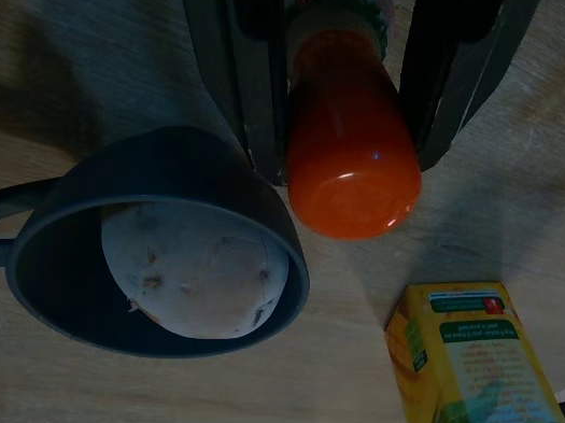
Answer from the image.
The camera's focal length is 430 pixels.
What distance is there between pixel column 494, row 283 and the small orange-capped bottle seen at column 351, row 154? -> 25.0 cm
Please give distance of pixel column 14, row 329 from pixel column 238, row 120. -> 28.8 cm
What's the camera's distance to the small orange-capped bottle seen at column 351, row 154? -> 7.2 cm
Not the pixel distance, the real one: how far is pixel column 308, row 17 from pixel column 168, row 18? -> 6.4 cm
